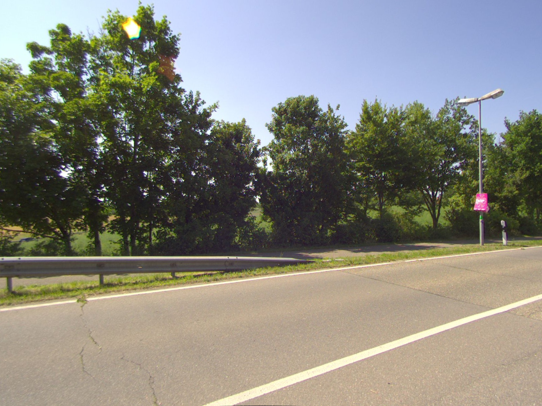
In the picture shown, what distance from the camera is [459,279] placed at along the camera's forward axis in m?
7.13

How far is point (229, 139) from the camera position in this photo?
52.0 feet

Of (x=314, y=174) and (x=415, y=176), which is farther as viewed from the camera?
(x=415, y=176)

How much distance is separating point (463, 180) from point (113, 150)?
23.6 m

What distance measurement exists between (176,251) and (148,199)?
7.12 feet

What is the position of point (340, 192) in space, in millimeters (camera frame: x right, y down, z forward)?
(3629, -537, 17653)

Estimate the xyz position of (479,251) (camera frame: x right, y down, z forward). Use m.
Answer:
(7.09, 1.60, 11.51)

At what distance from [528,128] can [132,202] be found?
3087cm

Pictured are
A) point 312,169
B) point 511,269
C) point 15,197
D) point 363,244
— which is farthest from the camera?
point 363,244

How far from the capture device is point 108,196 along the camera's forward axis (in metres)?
13.9

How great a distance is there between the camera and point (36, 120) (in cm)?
1244

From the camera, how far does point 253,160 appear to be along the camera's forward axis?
47.7 ft

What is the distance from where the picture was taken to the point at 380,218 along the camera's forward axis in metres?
19.4

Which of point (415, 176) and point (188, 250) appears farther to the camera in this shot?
point (415, 176)

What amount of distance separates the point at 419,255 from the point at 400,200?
1231 centimetres

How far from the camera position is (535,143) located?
1092 inches

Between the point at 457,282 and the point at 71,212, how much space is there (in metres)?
13.5

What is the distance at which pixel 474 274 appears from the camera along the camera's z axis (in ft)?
25.1

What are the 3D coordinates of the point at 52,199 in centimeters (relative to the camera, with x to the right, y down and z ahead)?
(-721, -11, 1081)

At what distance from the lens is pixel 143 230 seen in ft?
46.6

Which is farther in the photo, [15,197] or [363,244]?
[363,244]

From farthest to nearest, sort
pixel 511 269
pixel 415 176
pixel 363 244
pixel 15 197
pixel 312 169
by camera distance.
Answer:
1. pixel 415 176
2. pixel 363 244
3. pixel 312 169
4. pixel 15 197
5. pixel 511 269

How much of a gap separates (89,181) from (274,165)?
8248 millimetres
